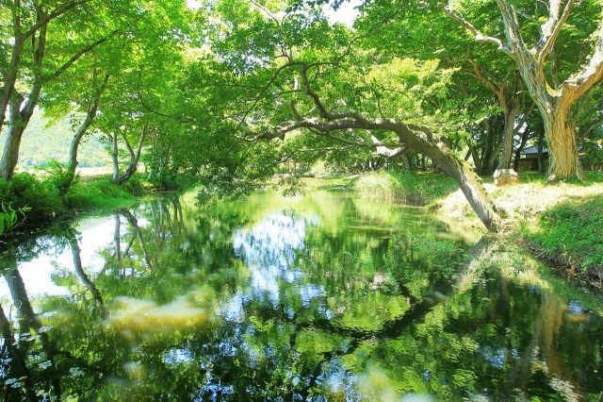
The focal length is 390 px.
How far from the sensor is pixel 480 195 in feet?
38.7

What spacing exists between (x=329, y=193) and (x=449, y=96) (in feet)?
37.3

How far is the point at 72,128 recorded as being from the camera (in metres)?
17.9

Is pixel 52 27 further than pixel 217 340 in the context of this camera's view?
Yes

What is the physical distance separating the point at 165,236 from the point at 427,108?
1752 centimetres

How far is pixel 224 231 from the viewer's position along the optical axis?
13.9 meters

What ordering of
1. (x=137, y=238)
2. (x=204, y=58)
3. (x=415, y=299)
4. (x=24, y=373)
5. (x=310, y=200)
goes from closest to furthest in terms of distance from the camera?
(x=24, y=373) → (x=415, y=299) → (x=204, y=58) → (x=137, y=238) → (x=310, y=200)

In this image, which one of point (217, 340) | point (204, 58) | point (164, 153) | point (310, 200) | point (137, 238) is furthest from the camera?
point (164, 153)

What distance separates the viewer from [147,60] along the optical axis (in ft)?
56.0

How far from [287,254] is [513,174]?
34.0 feet

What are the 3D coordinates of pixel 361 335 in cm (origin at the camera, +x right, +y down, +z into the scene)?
(81, 182, 534)

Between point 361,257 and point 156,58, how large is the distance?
12566 millimetres

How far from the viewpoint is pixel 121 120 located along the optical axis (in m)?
18.5

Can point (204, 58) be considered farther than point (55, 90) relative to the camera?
No

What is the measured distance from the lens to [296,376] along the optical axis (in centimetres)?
430

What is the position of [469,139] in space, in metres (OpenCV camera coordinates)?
(9.91, -3.64, 23.17)

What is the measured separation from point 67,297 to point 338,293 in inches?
185

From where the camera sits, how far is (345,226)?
47.3ft

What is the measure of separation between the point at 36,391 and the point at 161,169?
106 feet

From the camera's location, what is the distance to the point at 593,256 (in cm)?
731

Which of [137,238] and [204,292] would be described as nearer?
[204,292]

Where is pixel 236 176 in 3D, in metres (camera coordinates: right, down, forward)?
(-1.88, -0.69, 11.29)

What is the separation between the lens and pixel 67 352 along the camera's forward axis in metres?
4.73
